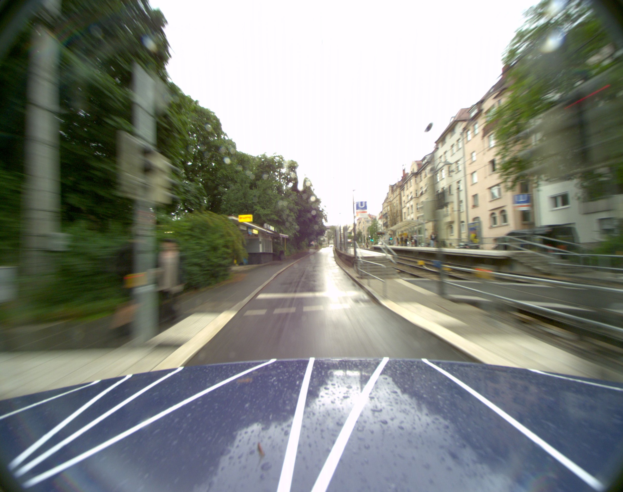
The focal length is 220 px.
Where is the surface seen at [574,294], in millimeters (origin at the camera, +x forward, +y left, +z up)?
(2404, -2878, -503)

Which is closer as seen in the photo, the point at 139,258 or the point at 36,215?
the point at 139,258

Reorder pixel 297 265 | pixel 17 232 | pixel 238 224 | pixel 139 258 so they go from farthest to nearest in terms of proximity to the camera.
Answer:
pixel 297 265, pixel 238 224, pixel 17 232, pixel 139 258

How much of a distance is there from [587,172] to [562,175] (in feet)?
1.23

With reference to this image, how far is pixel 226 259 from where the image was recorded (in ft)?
29.6

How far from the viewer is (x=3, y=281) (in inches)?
199

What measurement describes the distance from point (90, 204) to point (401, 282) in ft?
44.1

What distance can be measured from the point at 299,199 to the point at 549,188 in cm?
3144

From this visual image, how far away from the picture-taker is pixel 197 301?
22.0 feet

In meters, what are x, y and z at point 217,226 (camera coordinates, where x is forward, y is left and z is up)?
(8.70, 3.78, 0.86)

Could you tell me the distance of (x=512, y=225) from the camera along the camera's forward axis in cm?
2506

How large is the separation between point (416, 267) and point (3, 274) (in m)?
18.8

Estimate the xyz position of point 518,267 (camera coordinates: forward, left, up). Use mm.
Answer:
(11911, -11183, -1050)

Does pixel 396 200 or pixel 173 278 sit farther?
pixel 396 200

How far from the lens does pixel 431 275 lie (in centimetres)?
1244

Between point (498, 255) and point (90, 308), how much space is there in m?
17.2

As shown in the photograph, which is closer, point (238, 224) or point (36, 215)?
point (36, 215)

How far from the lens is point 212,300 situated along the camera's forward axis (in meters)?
6.81

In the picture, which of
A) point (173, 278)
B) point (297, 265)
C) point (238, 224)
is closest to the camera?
point (173, 278)

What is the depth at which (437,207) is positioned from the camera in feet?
20.9

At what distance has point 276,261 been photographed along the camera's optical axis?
21.9m

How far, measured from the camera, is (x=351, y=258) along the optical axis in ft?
46.8

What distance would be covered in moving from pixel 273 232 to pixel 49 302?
53.1 feet
